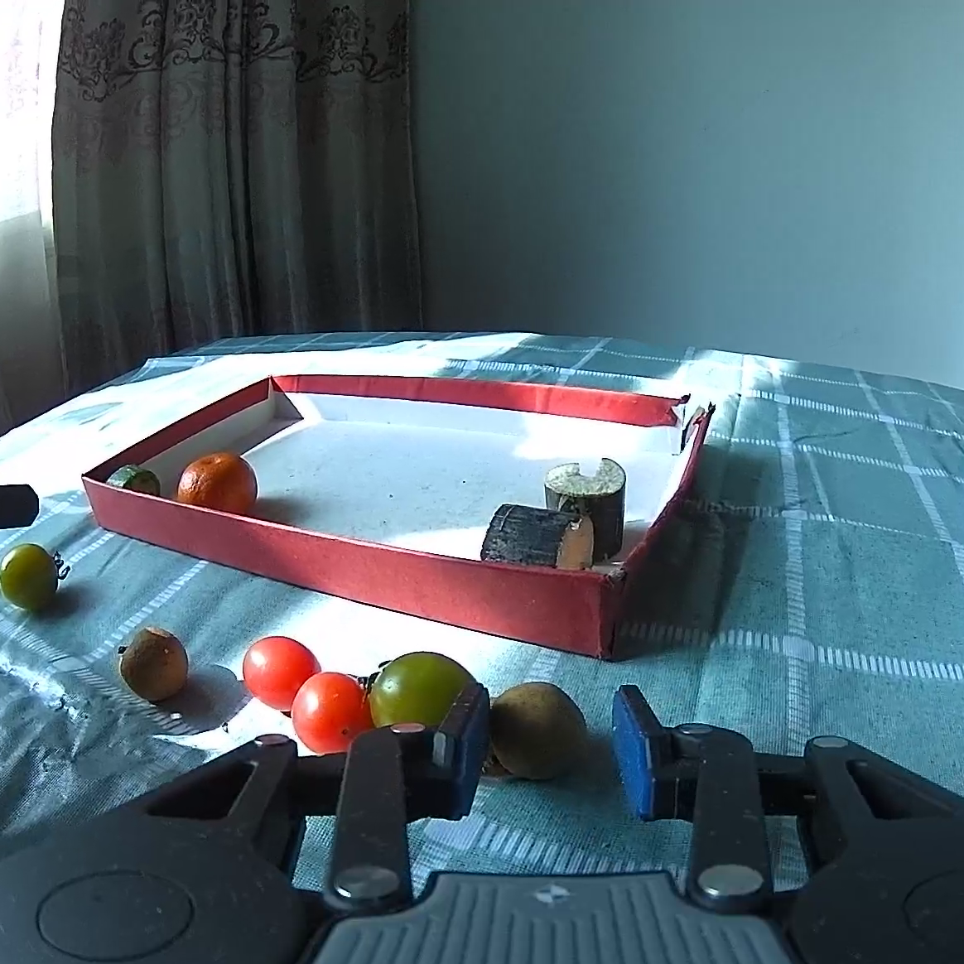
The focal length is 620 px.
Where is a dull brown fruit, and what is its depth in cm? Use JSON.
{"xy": [538, 730], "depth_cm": 16.1}
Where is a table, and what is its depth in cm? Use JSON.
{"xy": [889, 630], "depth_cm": 22.3}
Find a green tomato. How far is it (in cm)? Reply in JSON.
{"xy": [425, 690], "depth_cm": 16.3}
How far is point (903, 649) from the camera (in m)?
0.212
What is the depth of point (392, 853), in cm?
6.2
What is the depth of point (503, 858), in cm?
14.2
